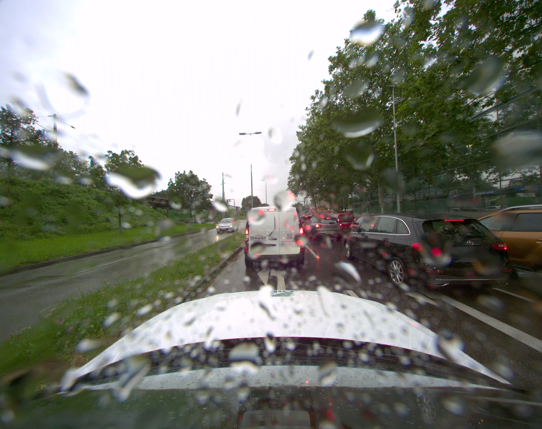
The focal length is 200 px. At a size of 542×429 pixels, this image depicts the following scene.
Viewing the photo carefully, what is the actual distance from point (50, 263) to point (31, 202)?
1406 centimetres

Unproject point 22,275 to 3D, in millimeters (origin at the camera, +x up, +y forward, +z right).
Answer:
(-2390, 7846, -9761)

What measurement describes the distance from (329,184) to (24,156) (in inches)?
1296

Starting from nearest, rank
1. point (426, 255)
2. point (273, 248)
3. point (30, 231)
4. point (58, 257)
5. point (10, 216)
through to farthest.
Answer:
point (426, 255), point (273, 248), point (58, 257), point (30, 231), point (10, 216)

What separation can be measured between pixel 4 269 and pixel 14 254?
2.03 meters

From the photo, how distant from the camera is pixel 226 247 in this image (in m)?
7.84

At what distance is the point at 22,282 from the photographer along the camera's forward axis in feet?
25.8

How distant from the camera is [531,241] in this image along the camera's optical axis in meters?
4.11

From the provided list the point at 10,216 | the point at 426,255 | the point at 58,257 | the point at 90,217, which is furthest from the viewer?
the point at 90,217

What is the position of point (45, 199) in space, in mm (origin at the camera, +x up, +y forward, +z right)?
(1266, 19439, -22021)

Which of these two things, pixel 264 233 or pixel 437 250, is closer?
pixel 437 250

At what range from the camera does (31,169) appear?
172ft

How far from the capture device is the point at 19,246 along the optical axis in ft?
33.5

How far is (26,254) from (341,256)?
1463cm

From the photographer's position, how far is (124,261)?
8201 millimetres

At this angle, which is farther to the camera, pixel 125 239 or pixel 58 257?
pixel 125 239

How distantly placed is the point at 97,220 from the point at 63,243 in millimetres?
9860

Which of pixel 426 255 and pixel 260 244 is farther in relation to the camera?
pixel 260 244

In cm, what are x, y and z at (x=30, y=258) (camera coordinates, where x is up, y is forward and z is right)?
(-183, 828, -998)

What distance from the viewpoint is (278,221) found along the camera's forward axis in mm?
5628

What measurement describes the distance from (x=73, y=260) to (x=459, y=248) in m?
13.8

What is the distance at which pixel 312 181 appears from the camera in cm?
3489

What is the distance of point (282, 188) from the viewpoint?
556 centimetres
